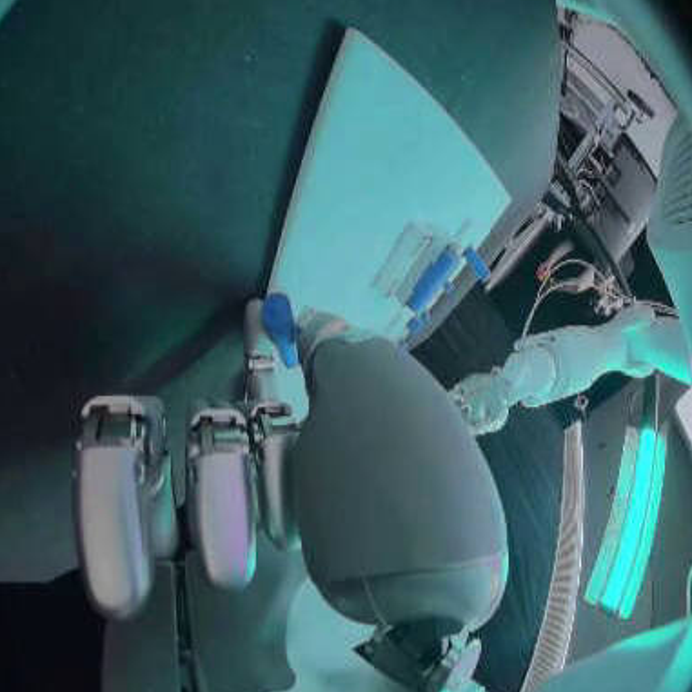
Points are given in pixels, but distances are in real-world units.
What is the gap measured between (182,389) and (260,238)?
0.285 ft

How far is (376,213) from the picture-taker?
0.458 feet

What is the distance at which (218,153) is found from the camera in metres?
0.06

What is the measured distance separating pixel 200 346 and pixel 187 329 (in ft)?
0.05

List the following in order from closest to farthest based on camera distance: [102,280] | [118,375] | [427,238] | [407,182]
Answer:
[102,280], [118,375], [407,182], [427,238]

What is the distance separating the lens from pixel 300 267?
0.13 meters

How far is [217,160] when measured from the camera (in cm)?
6.1

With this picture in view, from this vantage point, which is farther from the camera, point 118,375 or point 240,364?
point 240,364

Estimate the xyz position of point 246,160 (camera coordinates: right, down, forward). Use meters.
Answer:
(-0.031, -0.050, 0.069)

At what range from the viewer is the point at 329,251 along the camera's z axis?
135 millimetres

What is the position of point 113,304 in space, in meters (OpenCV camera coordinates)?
(-0.081, -0.015, 0.061)

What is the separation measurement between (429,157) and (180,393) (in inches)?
7.46

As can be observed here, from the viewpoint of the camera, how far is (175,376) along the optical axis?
11.1 centimetres

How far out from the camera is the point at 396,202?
0.473 feet

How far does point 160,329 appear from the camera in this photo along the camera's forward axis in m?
0.09

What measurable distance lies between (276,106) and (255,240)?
46 millimetres

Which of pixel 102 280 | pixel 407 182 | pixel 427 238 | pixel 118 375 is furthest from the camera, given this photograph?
pixel 427 238

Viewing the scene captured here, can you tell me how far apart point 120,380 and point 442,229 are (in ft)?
0.86

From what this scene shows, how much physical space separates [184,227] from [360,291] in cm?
14.7

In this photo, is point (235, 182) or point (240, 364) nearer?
point (235, 182)

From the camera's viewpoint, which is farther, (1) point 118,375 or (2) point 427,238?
(2) point 427,238

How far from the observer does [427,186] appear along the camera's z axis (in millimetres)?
153

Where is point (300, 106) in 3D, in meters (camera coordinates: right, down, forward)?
(-0.013, -0.066, 0.068)
